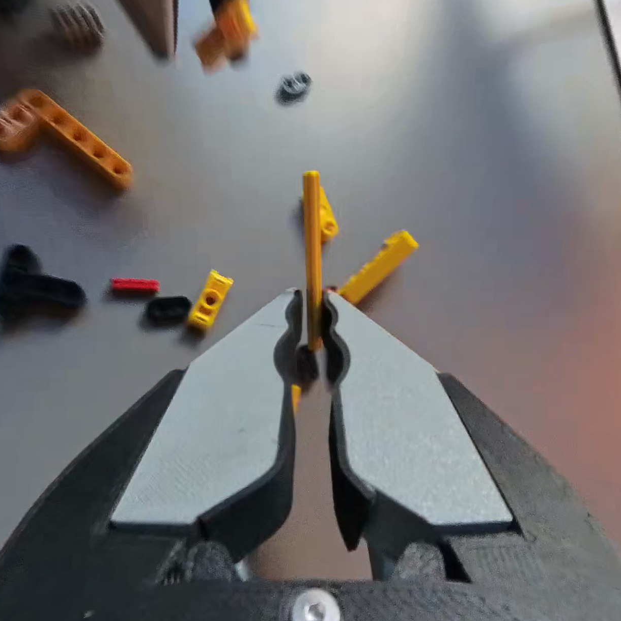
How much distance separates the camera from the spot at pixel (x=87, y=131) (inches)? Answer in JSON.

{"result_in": 5.8}

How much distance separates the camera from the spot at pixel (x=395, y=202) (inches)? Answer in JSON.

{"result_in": 7.9}

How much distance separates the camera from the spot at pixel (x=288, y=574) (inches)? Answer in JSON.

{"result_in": 5.8}

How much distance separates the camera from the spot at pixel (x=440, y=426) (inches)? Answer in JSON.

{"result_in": 3.2}

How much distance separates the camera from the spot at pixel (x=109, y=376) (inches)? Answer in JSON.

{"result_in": 5.5}

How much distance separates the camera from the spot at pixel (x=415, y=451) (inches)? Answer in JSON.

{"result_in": 2.9}

